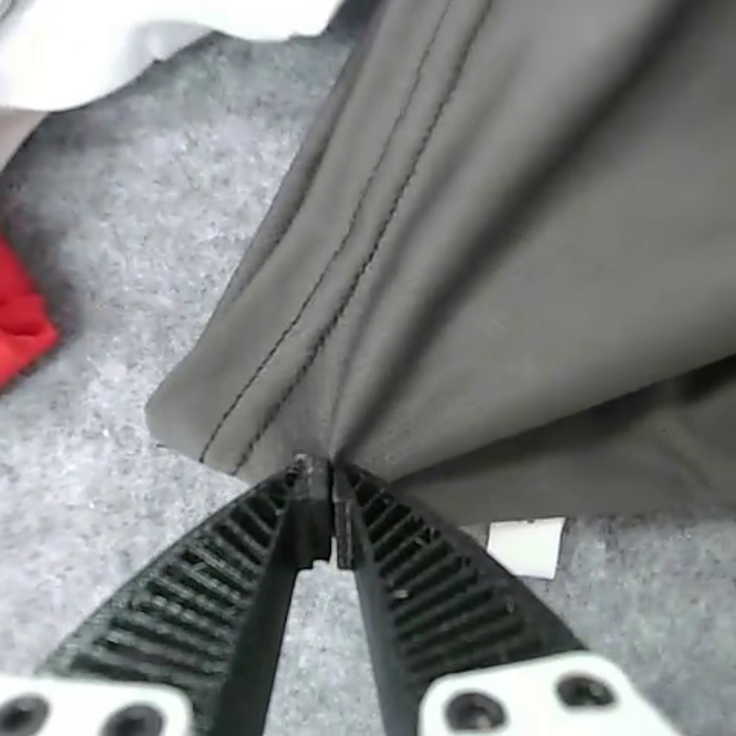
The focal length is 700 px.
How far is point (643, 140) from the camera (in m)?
0.132
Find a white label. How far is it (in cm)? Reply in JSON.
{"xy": [523, 545], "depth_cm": 14.5}
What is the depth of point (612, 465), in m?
0.136
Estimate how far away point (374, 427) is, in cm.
13.5
